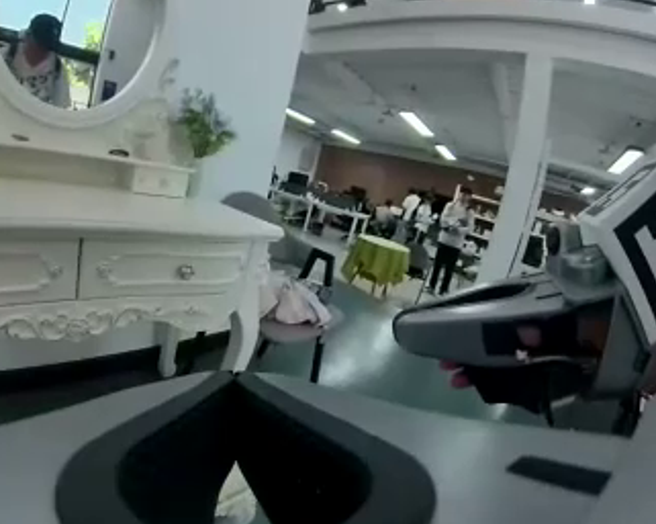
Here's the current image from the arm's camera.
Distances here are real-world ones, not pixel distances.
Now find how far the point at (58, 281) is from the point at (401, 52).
132 in

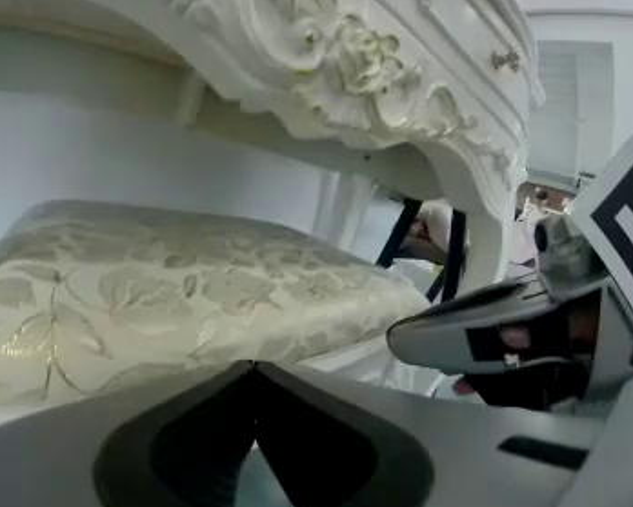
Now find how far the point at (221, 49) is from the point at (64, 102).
17 in

